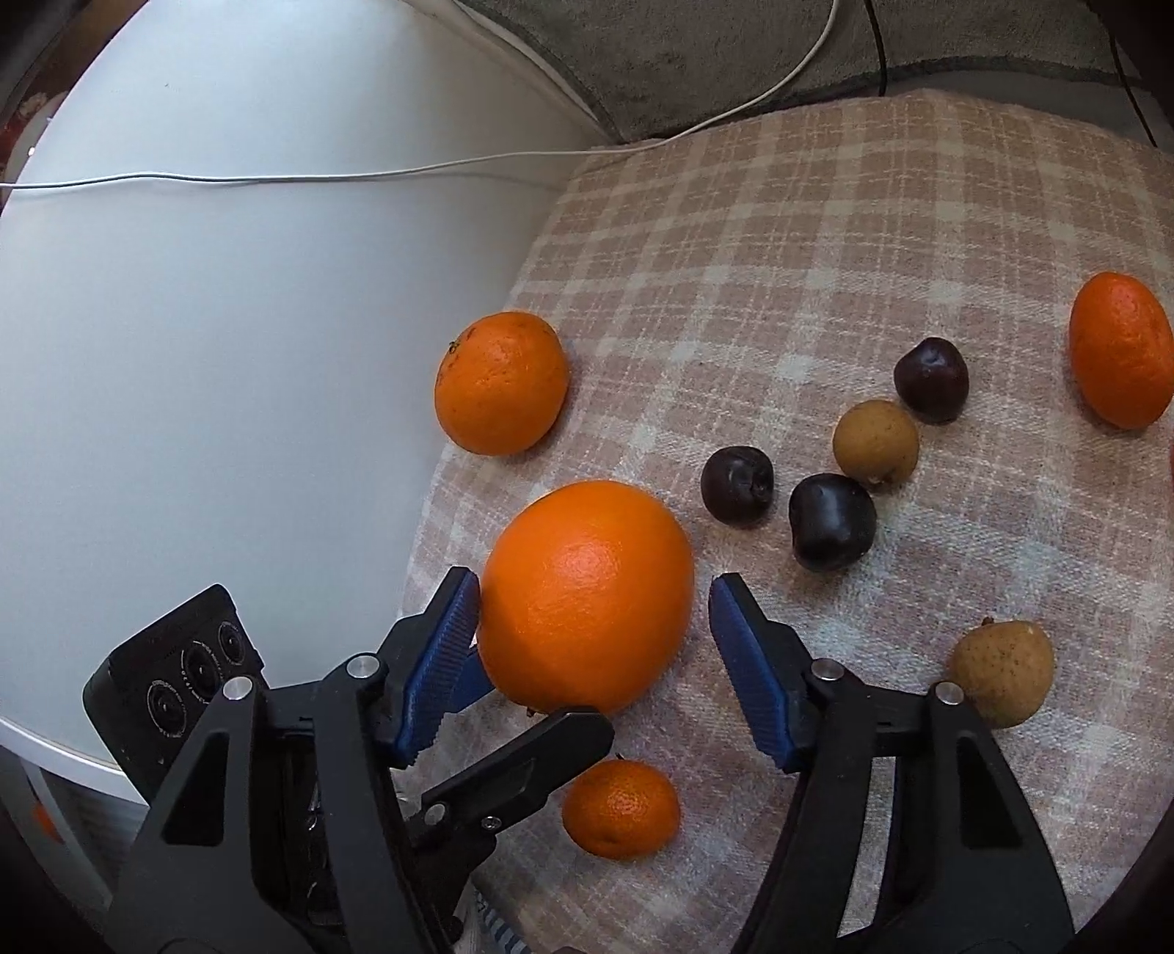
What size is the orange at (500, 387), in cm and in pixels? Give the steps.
Real span ~ 7.1 cm
Edges: (478, 453), (525, 313)
Apparent span = sqrt((525 - 478)**2 + (453 - 313)**2) = 148 px
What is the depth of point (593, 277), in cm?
23.9
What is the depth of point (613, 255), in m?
0.234
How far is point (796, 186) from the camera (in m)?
0.159
